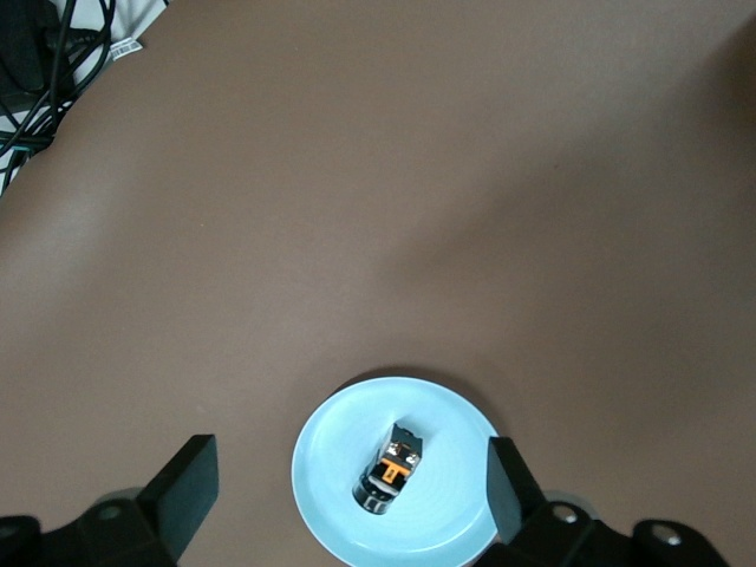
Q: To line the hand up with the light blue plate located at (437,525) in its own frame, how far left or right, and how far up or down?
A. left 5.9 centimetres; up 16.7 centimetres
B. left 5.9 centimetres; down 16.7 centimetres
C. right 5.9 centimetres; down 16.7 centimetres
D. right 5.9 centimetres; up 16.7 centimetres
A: C. right 5.9 centimetres; down 16.7 centimetres
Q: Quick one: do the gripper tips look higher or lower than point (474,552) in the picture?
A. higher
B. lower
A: A. higher
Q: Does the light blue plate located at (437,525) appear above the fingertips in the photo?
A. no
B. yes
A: A. no
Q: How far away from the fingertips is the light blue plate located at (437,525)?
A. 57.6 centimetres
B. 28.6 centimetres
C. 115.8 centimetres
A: B. 28.6 centimetres
